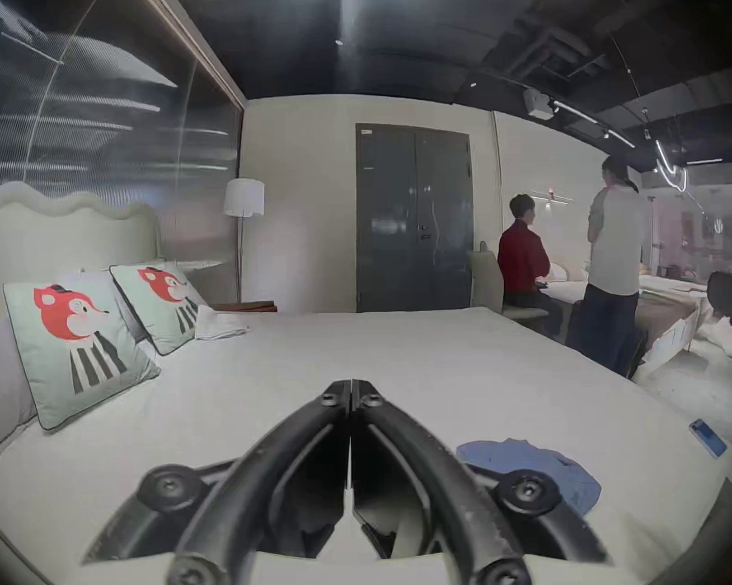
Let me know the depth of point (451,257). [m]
2.95 m

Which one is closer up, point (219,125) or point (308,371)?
point (308,371)

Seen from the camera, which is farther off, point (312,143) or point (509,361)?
point (312,143)

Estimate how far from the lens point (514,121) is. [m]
2.68 m

